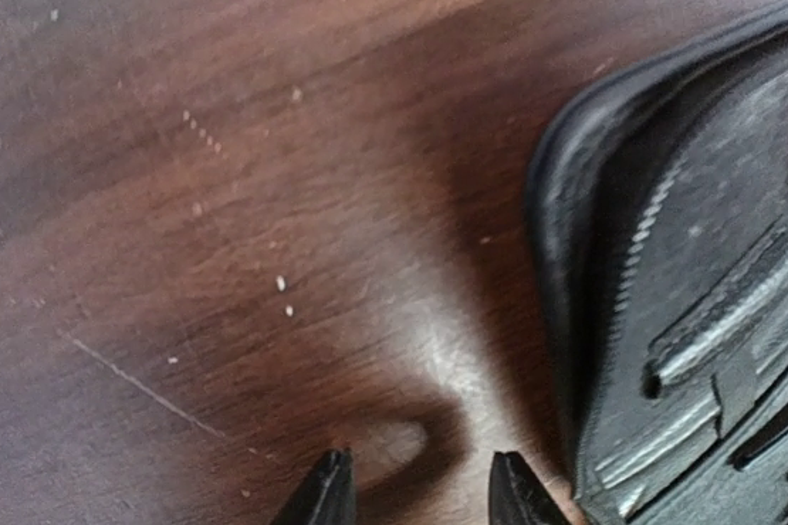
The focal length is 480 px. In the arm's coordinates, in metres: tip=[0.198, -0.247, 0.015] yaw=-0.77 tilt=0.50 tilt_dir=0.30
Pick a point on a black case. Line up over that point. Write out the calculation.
Black case: pixel (693, 183)
Going straight down, the gripper lands at: (412, 459)
Error right in the image ≈ 0.063 m
Error up in the image ≈ 0.063 m
Image right, in the arm's axes = (cos(yaw), sin(yaw)) = (cos(-0.77), sin(-0.77)) = (0.718, -0.696)
Image up, in the arm's axes = (-sin(yaw), cos(yaw)) = (0.696, 0.718)
Move = error right × image right + error up × image up = 0.063 × (0.718, -0.696) + 0.063 × (0.696, 0.718) = (0.089, 0.001) m
Target = tip + move = (0.198, -0.247) + (0.089, 0.001) = (0.287, -0.246) m
Length of the move = √(0.089² + 0.001²) = 0.089 m
Lined up before the move (within 0.02 m)? 0.089 ≥ 0.02, so no
